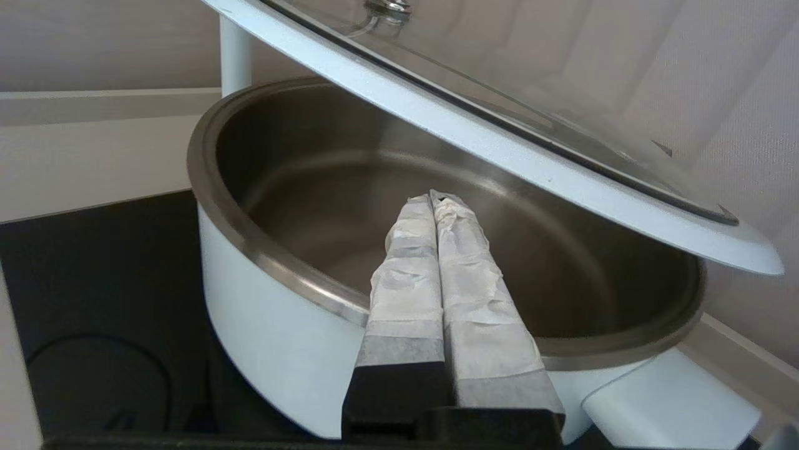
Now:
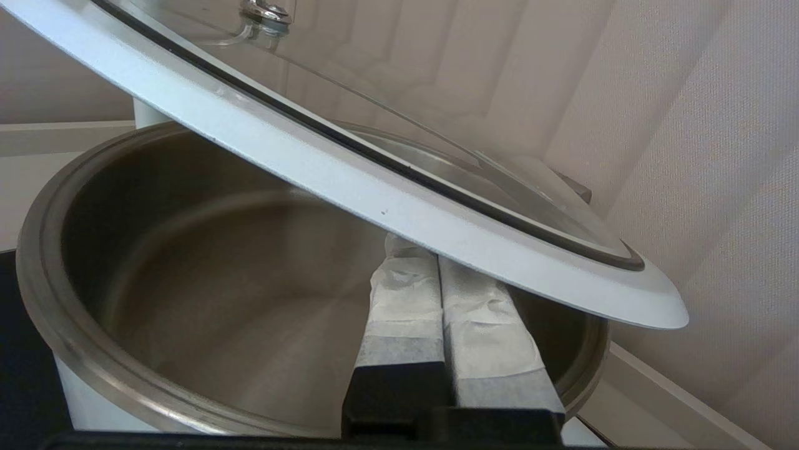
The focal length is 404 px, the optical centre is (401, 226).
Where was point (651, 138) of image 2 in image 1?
[744, 96]
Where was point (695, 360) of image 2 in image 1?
[778, 320]
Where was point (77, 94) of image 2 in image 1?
[171, 61]
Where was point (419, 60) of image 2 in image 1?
[493, 24]
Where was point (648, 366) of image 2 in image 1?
[724, 326]
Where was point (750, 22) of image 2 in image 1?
out of view
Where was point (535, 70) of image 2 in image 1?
[618, 30]
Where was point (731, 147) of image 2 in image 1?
out of view
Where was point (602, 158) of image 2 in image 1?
[686, 118]
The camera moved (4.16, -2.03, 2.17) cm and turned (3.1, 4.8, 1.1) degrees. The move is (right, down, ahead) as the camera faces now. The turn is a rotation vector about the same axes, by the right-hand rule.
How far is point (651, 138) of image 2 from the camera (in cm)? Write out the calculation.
Match in image 1: (744, 96)
Lens distortion: small
With the camera's turn undone = (744, 96) rotated by (-3.1, -4.8, -1.1) degrees = (683, 121)
Parallax in x = 683 − 651 = 32 px
Pixels from centre = 683 − 401 = 282 px
Depth = (focal length × move right − pixels from centre × move ahead) ÷ parallax = (404 × 4.16 − 282 × 2.17) ÷ 32 = (1680.64 − 611.94) ÷ 32 = 1068.7 ÷ 32 = 33.4 cm
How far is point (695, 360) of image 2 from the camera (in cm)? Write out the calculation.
Match in image 1: (778, 320)
Lens distortion: small
With the camera's turn undone = (778, 320) rotated by (-3.1, -4.8, -1.1) degrees = (725, 329)
Parallax in y = 329 − 360 = -31 px
Pixels from centre = 329 − 226 = 103 px
Depth = (focal length × move down − pixels from centre × move ahead) ÷ parallax = (404 × (-2.03) − 103 × 2.17) ÷ (-31) = (-820.12 − 223.51) ÷ (-31) = -1043.63 ÷ (-31) = 33.7 cm
